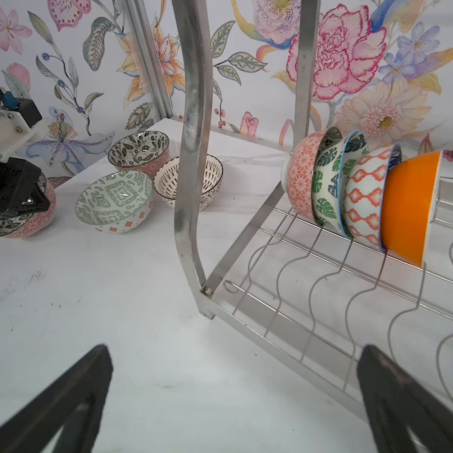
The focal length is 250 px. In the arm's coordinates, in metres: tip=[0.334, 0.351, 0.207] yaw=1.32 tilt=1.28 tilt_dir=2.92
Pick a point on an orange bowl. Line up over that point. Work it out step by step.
Orange bowl: at (408, 208)
Where the gripper would land: (253, 441)
Offset right in the picture ≈ 0.164 m
Offset up in the picture ≈ 0.144 m
Picture right, in the arm's axes = (cos(yaw), sin(yaw)) = (cos(1.32), sin(1.32)) = (0.248, 0.969)
Picture up, in the arm's axes = (-sin(yaw), cos(yaw)) = (-0.969, 0.248)
Move = offset right × picture right + offset up × picture up = 0.164 × (0.248, 0.969) + 0.144 × (-0.969, 0.248) = (-0.099, 0.195) m
Goal = tip + move = (0.334, 0.351) + (-0.099, 0.195) = (0.235, 0.546) m
Length of the move = √((-0.099)² + 0.195²) = 0.219 m
Already lined up (within 0.02 m)? 0.219 ≥ 0.02, so no
